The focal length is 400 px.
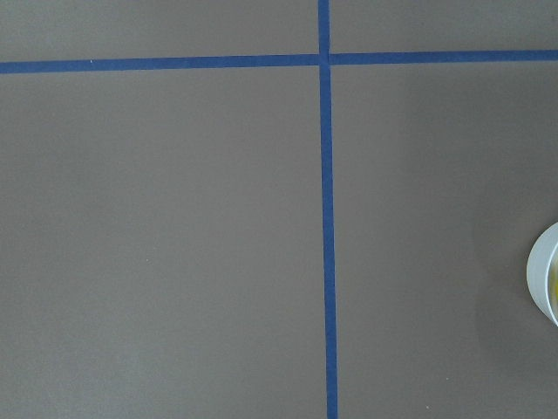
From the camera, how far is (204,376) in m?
0.372

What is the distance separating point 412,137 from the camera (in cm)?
36.1

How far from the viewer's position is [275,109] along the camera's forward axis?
1.180 ft

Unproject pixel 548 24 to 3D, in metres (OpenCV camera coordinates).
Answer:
(0.239, -0.165, 0.356)

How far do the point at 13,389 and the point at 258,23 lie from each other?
402mm

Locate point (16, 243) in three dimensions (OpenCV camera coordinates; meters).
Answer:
(-0.238, 0.030, 0.365)

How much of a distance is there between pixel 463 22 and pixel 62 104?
36.3 cm

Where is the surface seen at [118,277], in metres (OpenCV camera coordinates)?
(-0.146, 0.060, 0.367)

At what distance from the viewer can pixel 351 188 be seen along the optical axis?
14.32 inches

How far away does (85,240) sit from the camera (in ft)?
1.199

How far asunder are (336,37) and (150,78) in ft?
0.553

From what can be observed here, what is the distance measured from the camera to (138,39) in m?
0.356

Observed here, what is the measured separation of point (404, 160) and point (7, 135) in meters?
0.356

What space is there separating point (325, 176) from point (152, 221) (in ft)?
0.529

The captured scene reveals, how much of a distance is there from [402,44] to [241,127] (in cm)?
16.0

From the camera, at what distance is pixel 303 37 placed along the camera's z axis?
35.7 cm

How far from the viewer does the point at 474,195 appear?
0.364m

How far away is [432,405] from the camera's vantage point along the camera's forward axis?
37.4 cm
